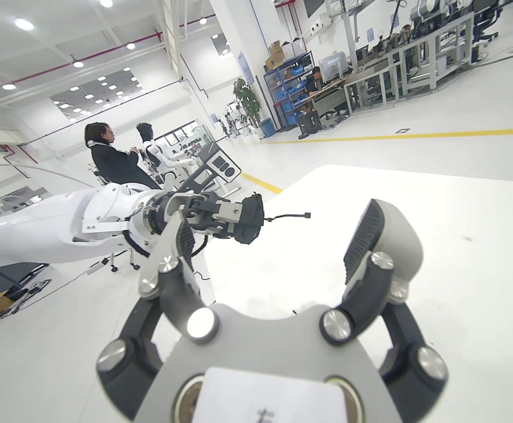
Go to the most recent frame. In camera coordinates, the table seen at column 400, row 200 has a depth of 1.4 ft.
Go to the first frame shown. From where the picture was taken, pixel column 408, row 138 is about 6.8 ft away.
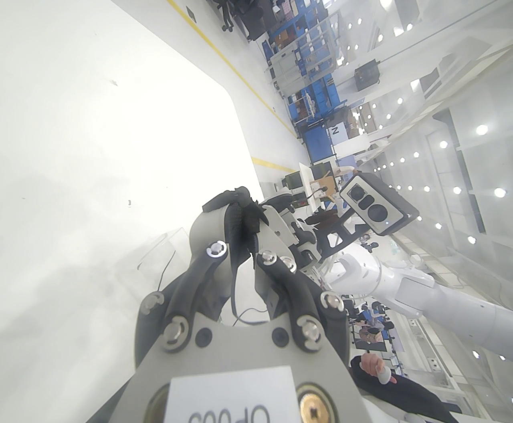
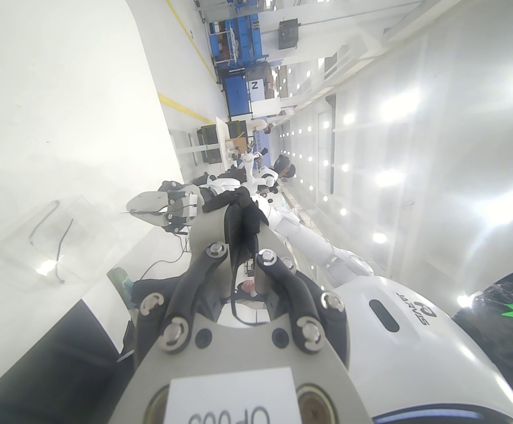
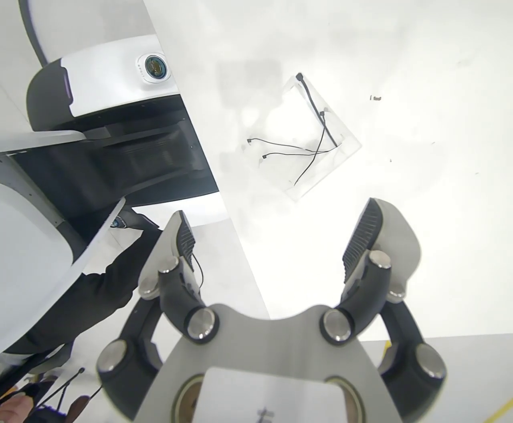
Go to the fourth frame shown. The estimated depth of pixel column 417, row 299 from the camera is 1.1 ft.
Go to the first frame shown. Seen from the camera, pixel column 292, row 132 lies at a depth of 15.5 ft.
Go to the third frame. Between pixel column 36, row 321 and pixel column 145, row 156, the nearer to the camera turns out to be pixel column 36, row 321.
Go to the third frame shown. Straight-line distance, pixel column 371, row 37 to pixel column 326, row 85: 4.4 ft.
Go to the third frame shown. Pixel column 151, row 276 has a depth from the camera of 4.9 ft.
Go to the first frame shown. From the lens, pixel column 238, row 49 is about 15.0 ft away.
